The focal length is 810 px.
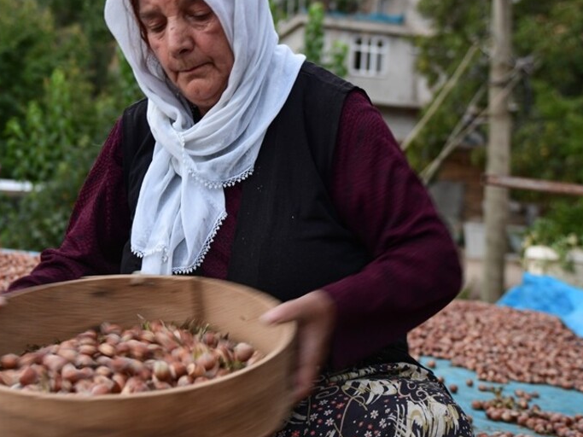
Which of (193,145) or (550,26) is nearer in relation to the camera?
(193,145)

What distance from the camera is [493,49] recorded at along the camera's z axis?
9.02m

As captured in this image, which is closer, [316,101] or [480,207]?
[316,101]

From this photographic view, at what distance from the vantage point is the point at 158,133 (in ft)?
6.90

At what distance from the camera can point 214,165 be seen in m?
2.01

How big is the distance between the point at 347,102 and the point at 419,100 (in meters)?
21.0

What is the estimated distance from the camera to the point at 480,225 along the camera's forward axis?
1781 centimetres

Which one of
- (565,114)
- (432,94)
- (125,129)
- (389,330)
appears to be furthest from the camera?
(432,94)

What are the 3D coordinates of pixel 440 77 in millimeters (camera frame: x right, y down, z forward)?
(3042, -2916, 17115)

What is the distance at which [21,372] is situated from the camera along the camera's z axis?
1.57 m

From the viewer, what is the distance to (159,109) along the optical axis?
2.13 m

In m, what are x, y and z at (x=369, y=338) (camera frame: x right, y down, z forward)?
(0.17, 0.26, 1.83)

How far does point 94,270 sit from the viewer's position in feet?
7.13

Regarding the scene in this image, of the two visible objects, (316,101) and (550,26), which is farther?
(550,26)

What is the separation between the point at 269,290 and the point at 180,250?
0.28 m

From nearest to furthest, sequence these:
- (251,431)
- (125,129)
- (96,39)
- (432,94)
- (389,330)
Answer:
1. (251,431)
2. (389,330)
3. (125,129)
4. (432,94)
5. (96,39)

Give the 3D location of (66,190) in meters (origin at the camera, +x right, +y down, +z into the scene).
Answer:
(-2.11, -0.26, 7.41)

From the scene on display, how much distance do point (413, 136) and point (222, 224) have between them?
11847 millimetres

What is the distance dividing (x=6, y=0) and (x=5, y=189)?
49.1 ft

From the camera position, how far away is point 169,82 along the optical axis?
2145 millimetres

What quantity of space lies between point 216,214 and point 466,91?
13.4 metres

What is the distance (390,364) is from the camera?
2044 mm

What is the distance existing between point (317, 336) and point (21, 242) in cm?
621
